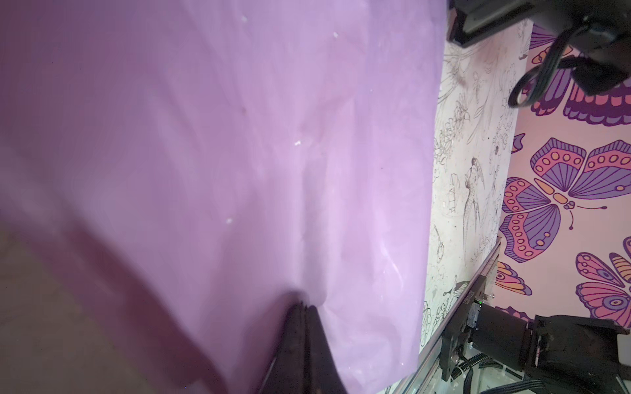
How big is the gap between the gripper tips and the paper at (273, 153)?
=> 68 millimeters
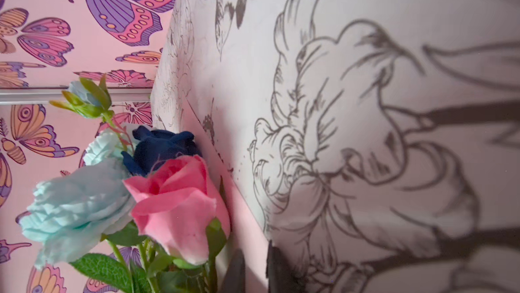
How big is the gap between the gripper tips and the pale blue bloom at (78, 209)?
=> 103 millimeters
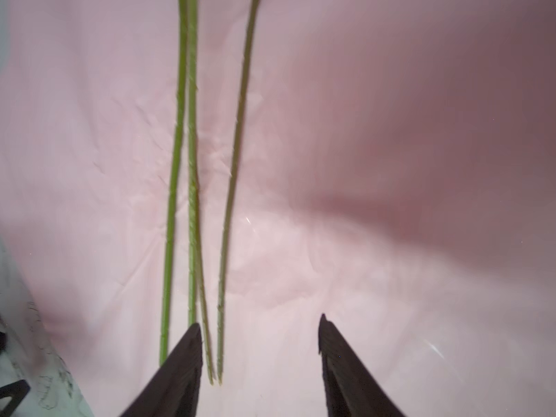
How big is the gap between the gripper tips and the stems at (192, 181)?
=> 118 millimeters
